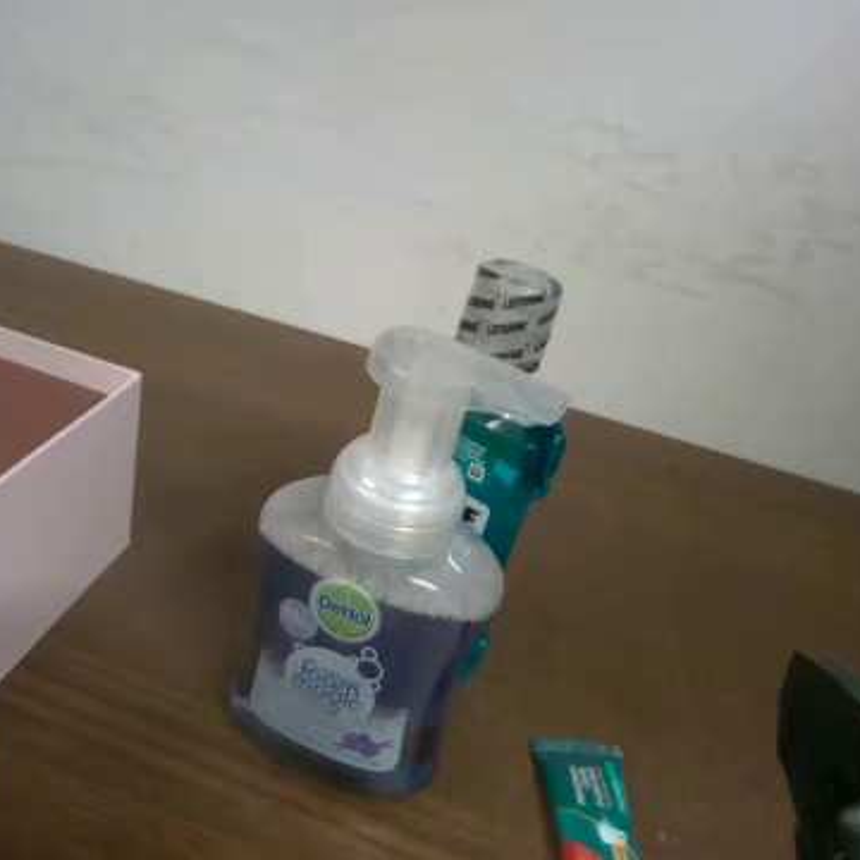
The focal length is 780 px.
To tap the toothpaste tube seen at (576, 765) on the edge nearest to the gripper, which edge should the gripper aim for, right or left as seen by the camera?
left
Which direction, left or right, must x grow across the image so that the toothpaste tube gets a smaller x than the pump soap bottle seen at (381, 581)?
left
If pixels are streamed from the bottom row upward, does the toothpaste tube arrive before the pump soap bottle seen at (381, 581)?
yes
